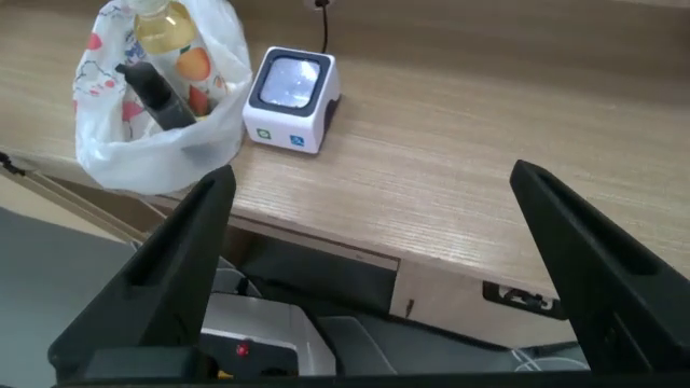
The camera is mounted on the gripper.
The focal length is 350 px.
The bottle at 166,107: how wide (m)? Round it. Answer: The real-world width of the bottle at 166,107 is close to 0.03 m.
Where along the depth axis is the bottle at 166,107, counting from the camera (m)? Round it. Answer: From where the picture was taken, the bottle at 166,107 is about 0.38 m away.
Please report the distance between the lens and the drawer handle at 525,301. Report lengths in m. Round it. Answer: The z-distance from the camera to the drawer handle at 525,301 is 0.42 m.
